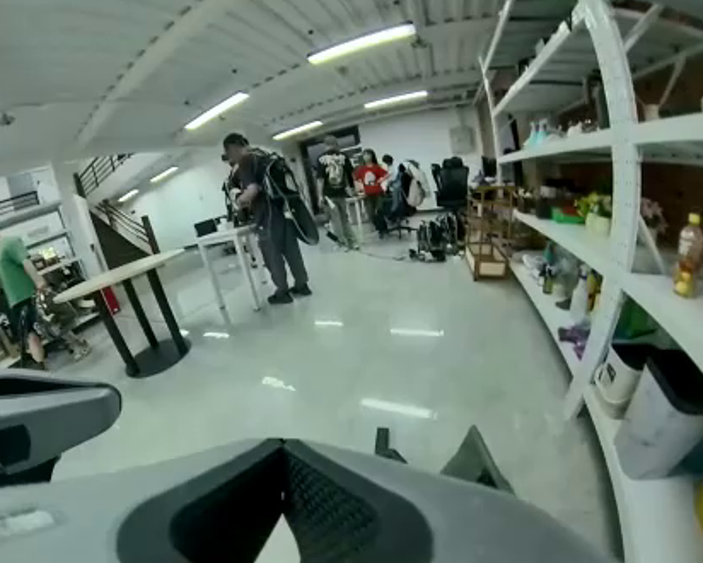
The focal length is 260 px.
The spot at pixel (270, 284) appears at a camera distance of 2.87 m.
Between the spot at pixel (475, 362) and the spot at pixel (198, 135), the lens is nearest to the spot at pixel (475, 362).
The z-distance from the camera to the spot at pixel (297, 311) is 2.07 m.
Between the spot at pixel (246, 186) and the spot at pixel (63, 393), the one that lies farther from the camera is the spot at pixel (246, 186).
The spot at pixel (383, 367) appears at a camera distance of 1.30 m.
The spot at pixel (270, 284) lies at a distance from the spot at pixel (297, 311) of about 0.97 m.
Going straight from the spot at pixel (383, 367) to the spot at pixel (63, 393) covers 1.32 m.
